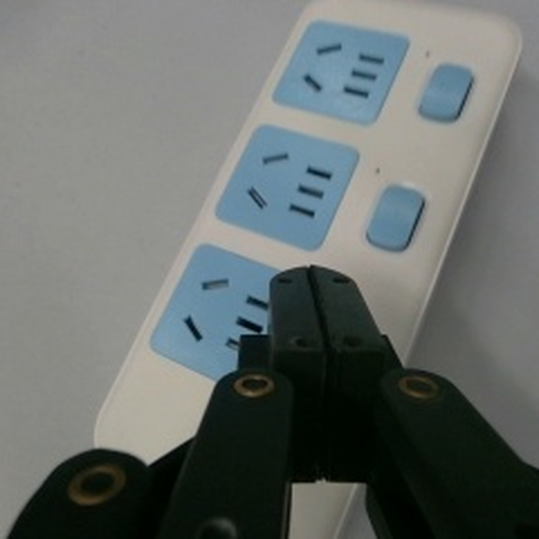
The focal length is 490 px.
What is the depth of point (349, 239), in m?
0.133
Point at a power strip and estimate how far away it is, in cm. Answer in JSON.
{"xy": [340, 194], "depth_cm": 13.8}
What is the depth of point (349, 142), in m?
0.142
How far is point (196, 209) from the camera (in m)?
0.182
